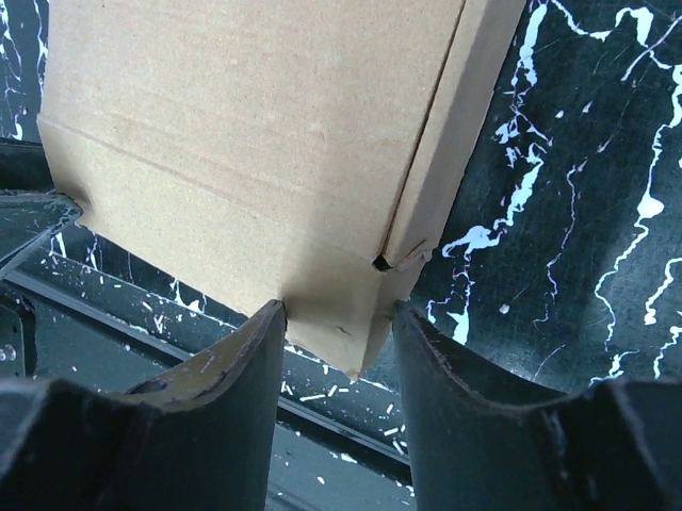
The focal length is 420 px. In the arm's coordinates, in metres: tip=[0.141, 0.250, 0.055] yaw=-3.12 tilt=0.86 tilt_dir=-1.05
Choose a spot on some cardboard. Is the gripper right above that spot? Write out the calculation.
Cardboard: at (269, 148)
Going straight down, the gripper lands at: (340, 314)
Error right in the picture ≈ -0.017 m
Error up in the picture ≈ 0.057 m
Picture right, in the arm's axes = (cos(yaw), sin(yaw)) = (cos(-3.12), sin(-3.12)) = (-1.000, -0.022)
Picture up, in the arm's axes = (-sin(yaw), cos(yaw)) = (0.022, -1.000)
Move = error right × picture right + error up × picture up = -0.017 × (-1.000, -0.022) + 0.057 × (0.022, -1.000) = (0.018, -0.057) m
Target = tip + move = (0.141, 0.250) + (0.018, -0.057) = (0.159, 0.193) m
Length of the move = √(0.018² + (-0.057)²) = 0.060 m
Lined up (within 0.02 m)? 0.060 ≥ 0.02, so no
